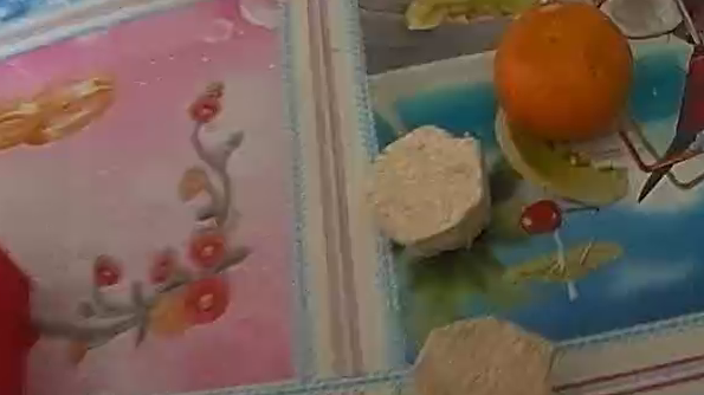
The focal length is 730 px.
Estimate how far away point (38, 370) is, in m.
0.158
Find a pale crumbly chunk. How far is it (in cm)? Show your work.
Location: (480, 376)
Opposite edges: (414, 382), (551, 390)
Size in pixels = √((551 - 414)² + (390 - 382)²) = 137 px
Actual size ≈ 2.4 cm
Distance from the camera = focal length × actual size / size in pixels = 730 × 2.4 / 137 = 12.8 cm
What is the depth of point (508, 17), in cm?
18.9
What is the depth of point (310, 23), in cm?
20.1
